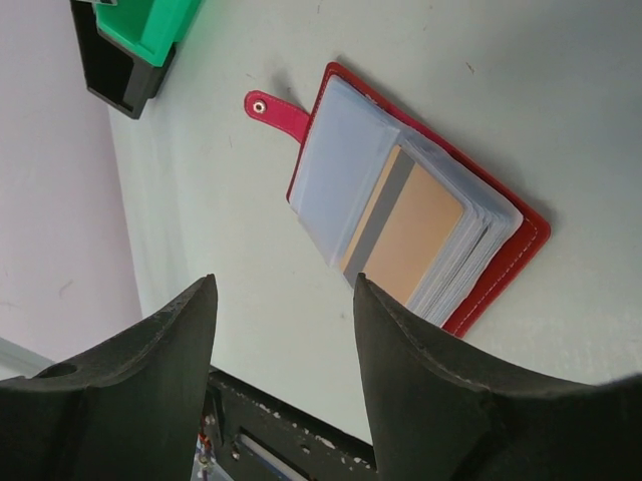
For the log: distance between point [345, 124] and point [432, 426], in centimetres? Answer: 19.8 centimetres
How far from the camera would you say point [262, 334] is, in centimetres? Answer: 39.6 centimetres
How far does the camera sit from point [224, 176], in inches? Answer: 16.2 inches
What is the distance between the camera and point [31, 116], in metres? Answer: 0.726 metres
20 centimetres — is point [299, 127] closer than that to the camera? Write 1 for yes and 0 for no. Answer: 0
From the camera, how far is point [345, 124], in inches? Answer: 9.7 inches
